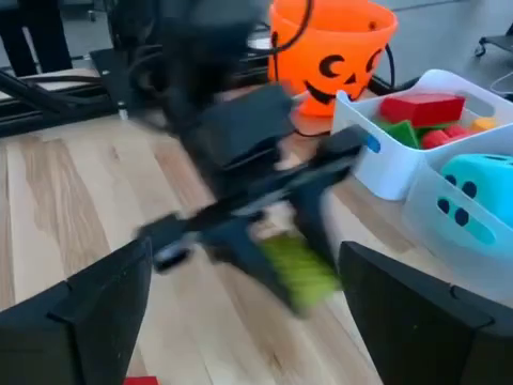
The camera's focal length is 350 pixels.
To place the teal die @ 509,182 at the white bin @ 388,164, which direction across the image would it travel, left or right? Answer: Left.
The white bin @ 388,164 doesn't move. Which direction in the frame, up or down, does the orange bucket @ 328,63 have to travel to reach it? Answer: Down.
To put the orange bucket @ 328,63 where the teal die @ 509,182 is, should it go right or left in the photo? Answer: Right.
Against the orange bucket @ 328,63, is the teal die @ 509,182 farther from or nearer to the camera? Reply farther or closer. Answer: Closer.
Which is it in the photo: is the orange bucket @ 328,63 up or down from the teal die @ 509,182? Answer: Up.
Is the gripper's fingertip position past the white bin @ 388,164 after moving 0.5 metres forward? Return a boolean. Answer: True
